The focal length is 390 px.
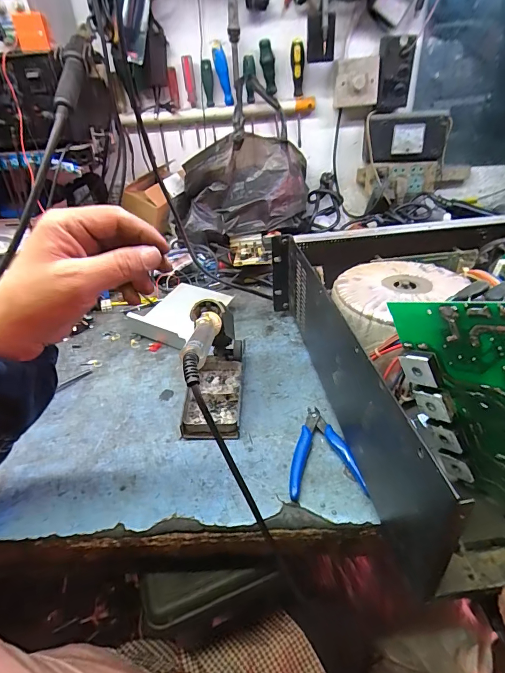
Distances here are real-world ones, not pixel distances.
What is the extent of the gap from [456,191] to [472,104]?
0.629 feet

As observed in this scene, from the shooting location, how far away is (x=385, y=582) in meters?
0.77

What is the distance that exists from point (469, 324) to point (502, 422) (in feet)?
0.29

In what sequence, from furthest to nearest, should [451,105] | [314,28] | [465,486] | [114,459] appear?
[451,105] → [314,28] → [114,459] → [465,486]

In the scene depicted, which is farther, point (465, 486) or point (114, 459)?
point (114, 459)

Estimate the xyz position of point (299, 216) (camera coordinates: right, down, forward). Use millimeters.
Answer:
(114, -287, 943)

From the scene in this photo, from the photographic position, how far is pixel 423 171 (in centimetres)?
91.7

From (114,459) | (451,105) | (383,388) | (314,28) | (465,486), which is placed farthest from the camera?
(451,105)

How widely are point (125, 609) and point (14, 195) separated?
1.00 m

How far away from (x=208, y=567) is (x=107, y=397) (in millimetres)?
253

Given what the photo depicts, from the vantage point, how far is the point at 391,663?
0.75 metres

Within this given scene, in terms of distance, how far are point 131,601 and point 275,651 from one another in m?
0.66

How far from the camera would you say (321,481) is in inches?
15.95

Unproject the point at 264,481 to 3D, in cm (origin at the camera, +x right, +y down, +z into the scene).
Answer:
(1.3, 15.1, 40.9)

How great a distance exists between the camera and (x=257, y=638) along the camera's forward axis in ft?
1.65

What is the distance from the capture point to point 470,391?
0.30 meters

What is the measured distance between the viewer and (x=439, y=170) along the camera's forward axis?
948mm

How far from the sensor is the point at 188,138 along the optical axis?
0.97 m

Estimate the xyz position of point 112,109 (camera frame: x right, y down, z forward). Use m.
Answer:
(-0.291, -0.471, 0.815)

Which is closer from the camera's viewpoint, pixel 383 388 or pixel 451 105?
pixel 383 388

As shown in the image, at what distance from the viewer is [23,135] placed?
68.8 cm

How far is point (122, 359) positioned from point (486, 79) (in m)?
0.95

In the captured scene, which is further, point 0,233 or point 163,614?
point 0,233
